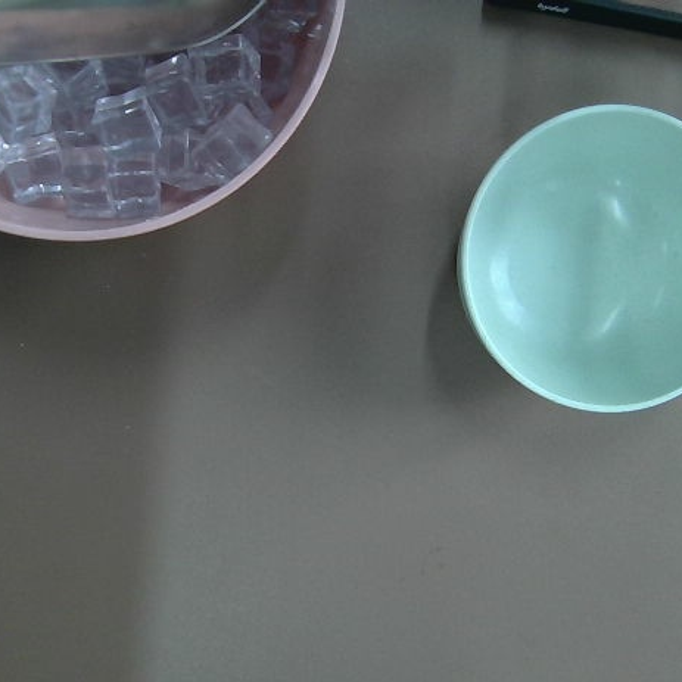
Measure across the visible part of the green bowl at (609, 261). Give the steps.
Physical size ≈ 13.5 cm
Edge pixels: (608, 106), (608, 411)
Size in pixels = 411 - 106 = 305 px
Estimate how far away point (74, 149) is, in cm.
28.8
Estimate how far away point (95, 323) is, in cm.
34.5
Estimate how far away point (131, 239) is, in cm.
34.4
